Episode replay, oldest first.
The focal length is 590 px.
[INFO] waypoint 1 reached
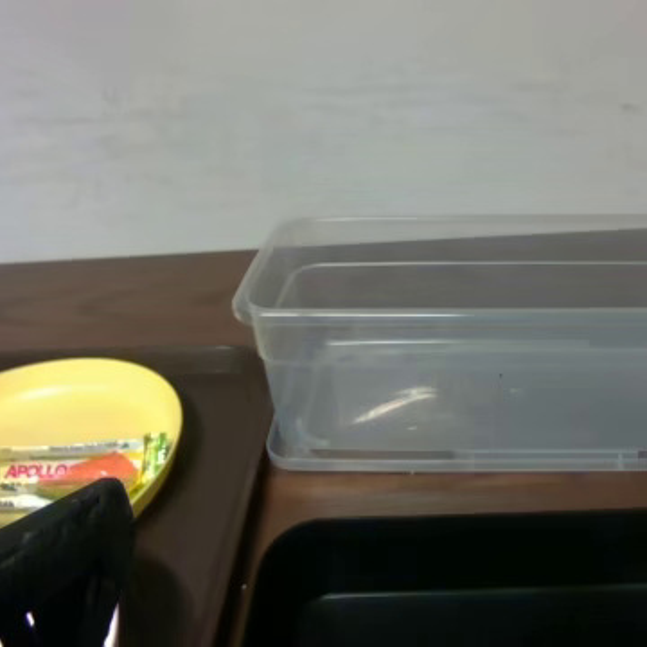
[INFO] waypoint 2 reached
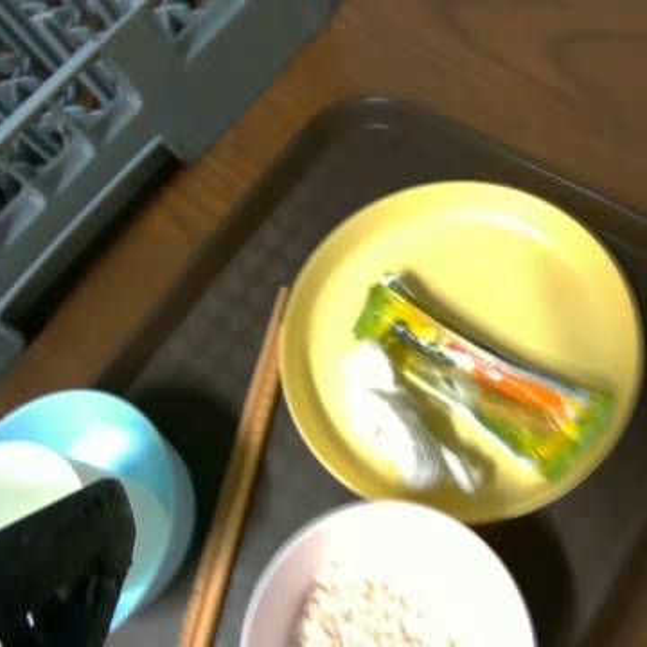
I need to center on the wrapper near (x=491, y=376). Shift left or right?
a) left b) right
b)
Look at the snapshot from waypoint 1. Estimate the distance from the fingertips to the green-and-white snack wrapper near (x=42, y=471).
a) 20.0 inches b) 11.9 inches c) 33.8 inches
b)
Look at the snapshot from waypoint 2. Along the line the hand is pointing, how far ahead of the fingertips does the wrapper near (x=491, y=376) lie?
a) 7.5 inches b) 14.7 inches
a)
